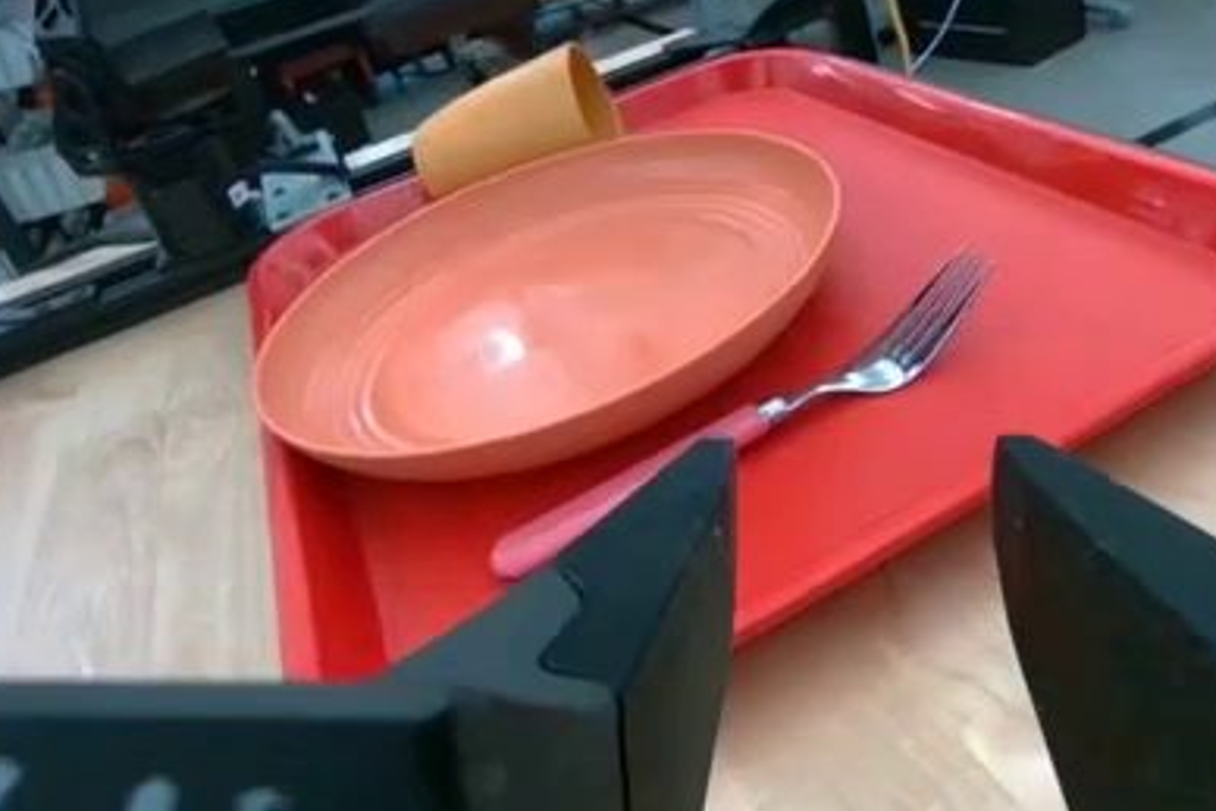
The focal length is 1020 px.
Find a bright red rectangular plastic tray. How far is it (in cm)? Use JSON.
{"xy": [1151, 252], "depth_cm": 38.0}
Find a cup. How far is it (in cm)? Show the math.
Location: (540, 111)
Opposite edges: (413, 151), (603, 87)
Size in pixels = √((603 − 413)² + (151 − 87)²) = 200 px
Physical size ≈ 10.9 cm
Depth = focal length × physical size ÷ size in pixels = 1020 × 10.9 ÷ 200 = 55.6 cm
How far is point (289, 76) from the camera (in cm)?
365.8
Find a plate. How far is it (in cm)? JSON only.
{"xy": [575, 295], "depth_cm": 45.6}
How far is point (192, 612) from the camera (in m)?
0.334
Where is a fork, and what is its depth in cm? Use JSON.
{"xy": [894, 361], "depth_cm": 35.3}
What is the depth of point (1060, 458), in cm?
9.9
